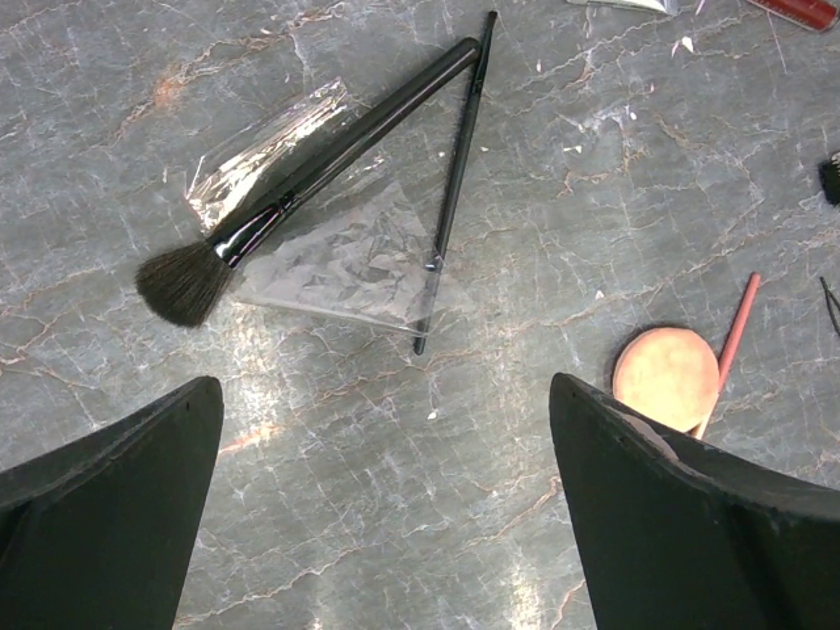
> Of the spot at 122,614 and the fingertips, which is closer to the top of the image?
The fingertips are nearer the top of the image than the spot at 122,614.
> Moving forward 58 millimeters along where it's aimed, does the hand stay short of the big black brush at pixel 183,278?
yep
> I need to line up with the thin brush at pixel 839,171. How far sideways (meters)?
It's 0.235 meters right.
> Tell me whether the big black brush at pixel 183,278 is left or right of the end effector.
My answer: left.
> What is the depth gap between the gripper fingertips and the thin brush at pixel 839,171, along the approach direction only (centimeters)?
Looks like 16.1 centimeters.
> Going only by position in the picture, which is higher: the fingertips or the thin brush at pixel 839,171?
The thin brush at pixel 839,171 is higher in the picture.
